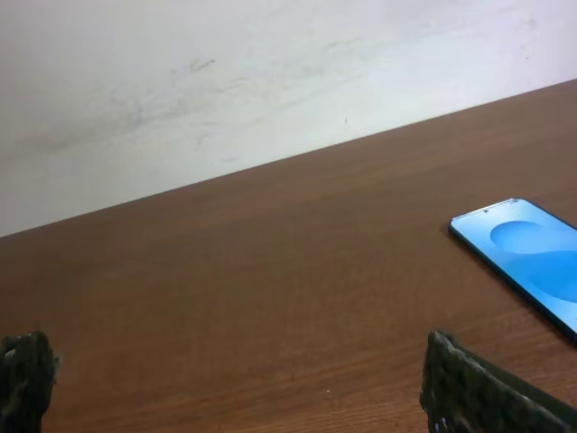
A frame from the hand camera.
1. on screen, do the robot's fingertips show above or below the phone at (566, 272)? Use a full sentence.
The robot's fingertips appear below the phone at (566, 272) in the photo.
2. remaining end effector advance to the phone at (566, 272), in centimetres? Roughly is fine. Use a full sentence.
Measured along the approach axis, the fingertips are short of the phone at (566, 272) by 17 cm.
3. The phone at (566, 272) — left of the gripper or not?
No
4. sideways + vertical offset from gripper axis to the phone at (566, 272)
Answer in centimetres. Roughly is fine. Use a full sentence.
Aligning the claw with the phone at (566, 272) in the gripper's own frame takes 24 cm right and 9 cm down.
